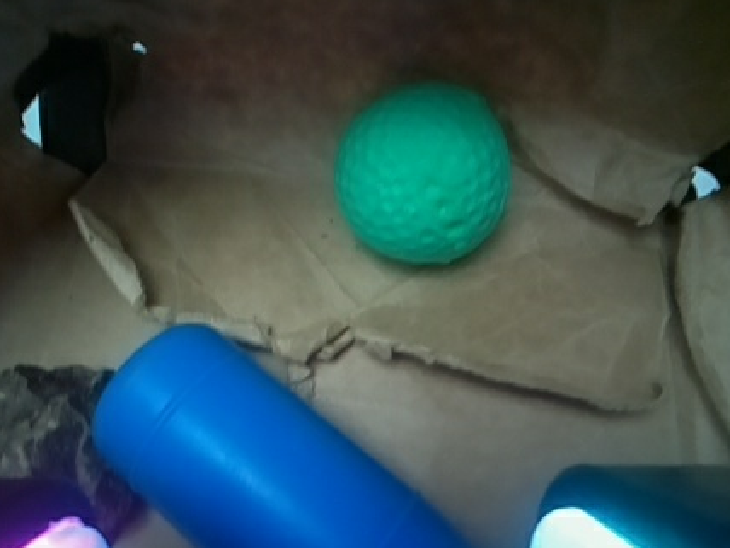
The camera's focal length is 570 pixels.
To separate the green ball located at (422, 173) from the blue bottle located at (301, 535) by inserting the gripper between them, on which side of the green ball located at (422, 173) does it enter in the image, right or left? left
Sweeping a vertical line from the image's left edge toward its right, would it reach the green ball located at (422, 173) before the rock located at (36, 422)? no
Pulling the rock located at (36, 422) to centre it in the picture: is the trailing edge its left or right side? left
